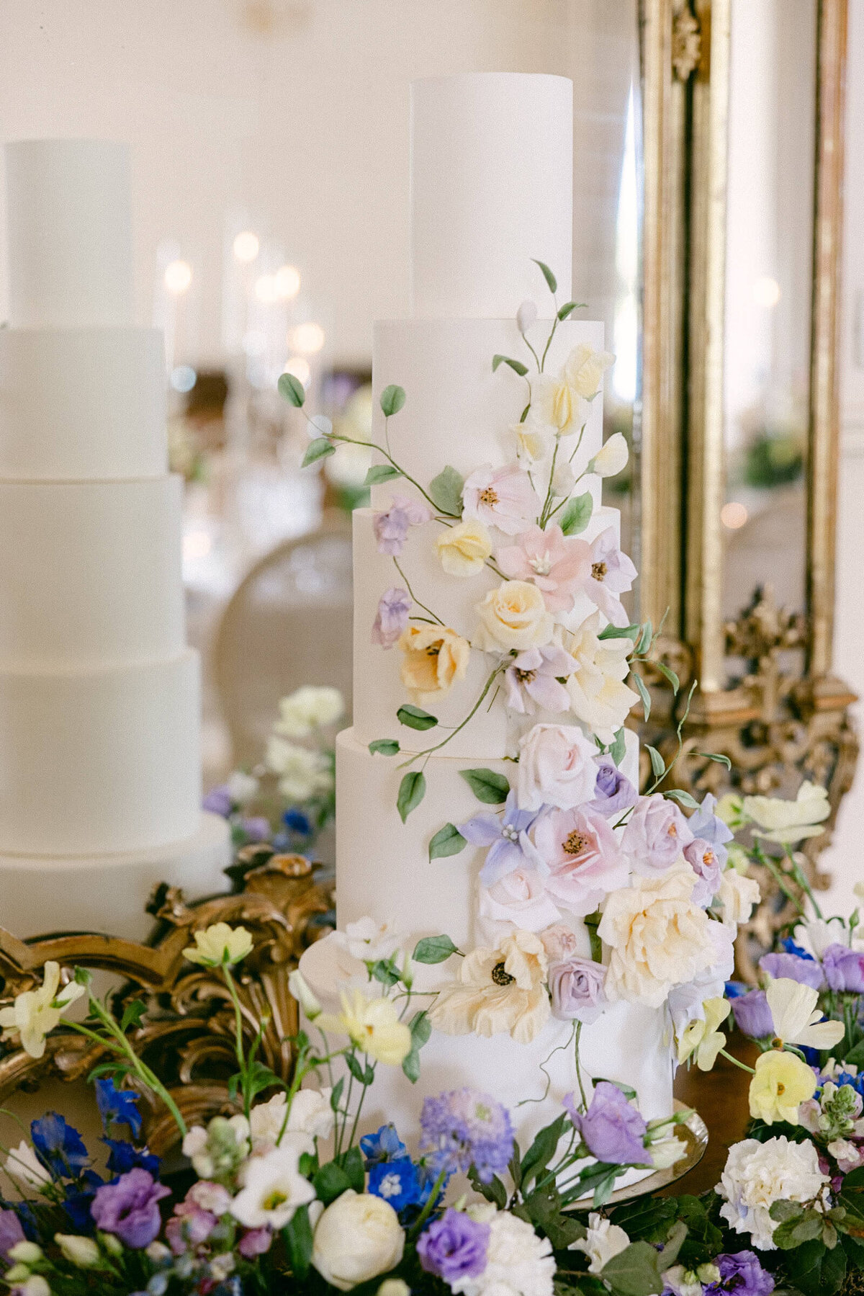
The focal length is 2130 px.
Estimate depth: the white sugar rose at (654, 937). About 1.52m.
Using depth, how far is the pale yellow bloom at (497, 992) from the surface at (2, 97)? About 0.90m.
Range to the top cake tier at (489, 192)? About 1.56m.
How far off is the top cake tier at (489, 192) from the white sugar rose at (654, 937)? About 0.55m.
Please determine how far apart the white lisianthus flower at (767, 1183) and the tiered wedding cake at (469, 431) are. About 0.58m.
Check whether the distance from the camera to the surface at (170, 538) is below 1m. No.
